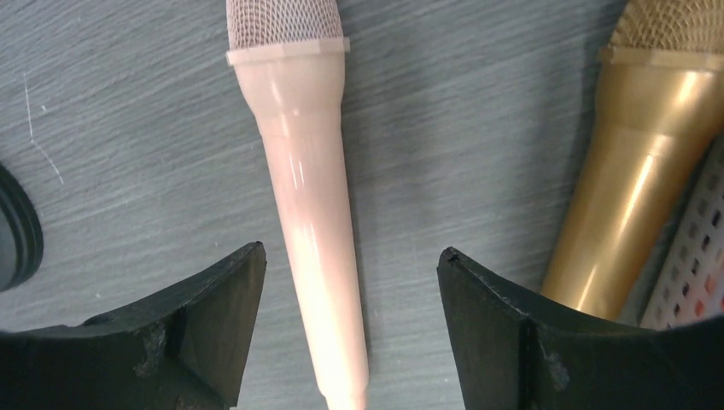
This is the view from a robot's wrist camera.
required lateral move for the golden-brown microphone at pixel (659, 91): Right.
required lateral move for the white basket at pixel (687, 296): Right.
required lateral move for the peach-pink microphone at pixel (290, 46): Left.
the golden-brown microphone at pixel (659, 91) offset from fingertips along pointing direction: 2.6 centimetres.
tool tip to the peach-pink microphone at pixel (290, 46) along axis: 4.5 centimetres.
